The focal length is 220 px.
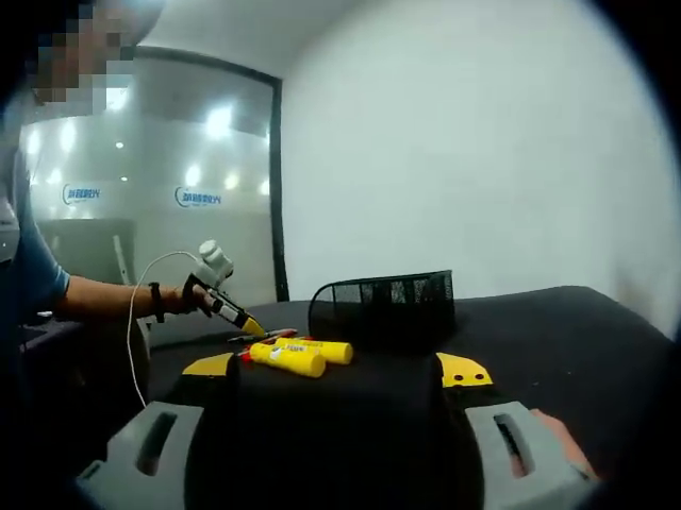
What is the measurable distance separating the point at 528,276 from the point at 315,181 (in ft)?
3.026

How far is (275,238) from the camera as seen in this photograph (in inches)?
46.51

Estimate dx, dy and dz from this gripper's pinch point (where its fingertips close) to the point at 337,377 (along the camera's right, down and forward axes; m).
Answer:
(-0.012, 0.080, 0.091)

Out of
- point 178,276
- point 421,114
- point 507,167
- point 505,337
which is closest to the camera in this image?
point 505,337

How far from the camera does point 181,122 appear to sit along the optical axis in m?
0.828

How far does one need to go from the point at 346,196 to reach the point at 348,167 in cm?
12.1

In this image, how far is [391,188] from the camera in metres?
0.734

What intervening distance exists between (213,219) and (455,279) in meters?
1.045

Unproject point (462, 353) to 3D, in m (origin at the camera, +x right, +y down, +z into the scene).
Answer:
(0.148, 0.119, 0.221)

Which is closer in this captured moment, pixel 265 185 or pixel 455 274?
pixel 455 274

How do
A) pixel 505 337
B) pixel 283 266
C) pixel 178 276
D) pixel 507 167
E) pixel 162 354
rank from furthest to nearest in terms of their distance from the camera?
pixel 283 266 → pixel 178 276 → pixel 507 167 → pixel 162 354 → pixel 505 337

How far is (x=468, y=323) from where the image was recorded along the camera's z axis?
327mm

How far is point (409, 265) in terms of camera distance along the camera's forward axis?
691 millimetres

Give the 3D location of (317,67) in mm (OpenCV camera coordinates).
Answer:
(-126, -1143, 1023)

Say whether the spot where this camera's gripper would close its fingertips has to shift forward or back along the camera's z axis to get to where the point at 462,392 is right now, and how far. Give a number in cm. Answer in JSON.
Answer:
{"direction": "back", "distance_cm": 6.2}

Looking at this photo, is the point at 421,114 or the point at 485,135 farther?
the point at 421,114

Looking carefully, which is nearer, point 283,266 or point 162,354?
point 162,354

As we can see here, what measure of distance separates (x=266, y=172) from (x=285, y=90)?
687 mm

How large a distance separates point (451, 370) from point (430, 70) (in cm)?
92.8

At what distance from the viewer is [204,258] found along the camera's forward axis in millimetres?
349

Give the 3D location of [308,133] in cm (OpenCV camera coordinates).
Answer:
(-15.9, -63.5, 105.6)

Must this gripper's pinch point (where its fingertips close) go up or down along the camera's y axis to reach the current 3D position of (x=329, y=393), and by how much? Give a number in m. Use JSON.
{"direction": "down", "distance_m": 0.078}

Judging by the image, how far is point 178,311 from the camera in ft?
1.094

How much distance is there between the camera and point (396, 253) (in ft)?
2.378

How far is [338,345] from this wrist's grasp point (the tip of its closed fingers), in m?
0.148

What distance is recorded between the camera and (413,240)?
680 millimetres

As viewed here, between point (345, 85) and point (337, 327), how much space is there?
1073mm
